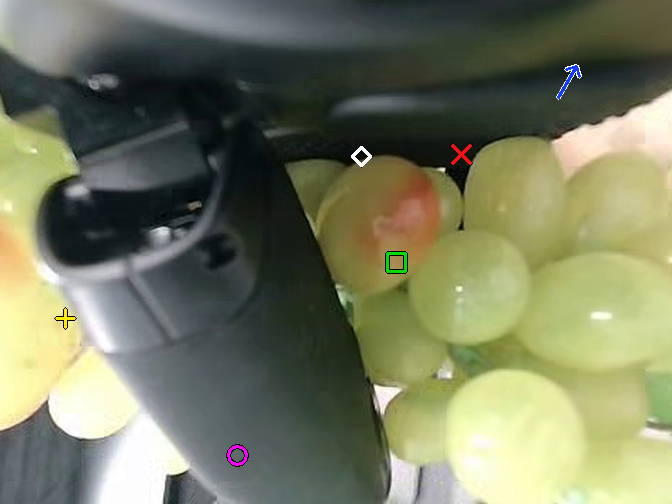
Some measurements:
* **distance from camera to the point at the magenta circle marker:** 7.1 cm
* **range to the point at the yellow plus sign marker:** 9.5 cm
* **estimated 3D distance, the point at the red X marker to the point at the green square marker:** 2.7 cm
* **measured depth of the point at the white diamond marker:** 8.5 cm
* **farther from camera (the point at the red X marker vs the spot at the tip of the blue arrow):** the point at the red X marker
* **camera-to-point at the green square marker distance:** 8.3 cm
